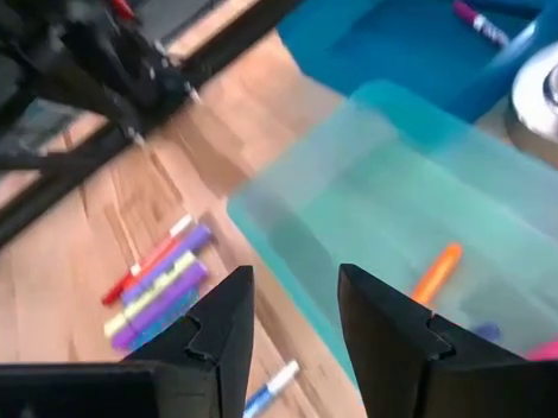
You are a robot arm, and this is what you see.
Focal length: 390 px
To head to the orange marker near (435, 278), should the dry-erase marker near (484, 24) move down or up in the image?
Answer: Down
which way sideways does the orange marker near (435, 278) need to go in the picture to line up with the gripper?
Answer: Left
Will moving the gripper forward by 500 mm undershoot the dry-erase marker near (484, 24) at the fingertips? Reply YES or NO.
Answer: NO
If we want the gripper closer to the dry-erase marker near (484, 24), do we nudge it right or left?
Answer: Right
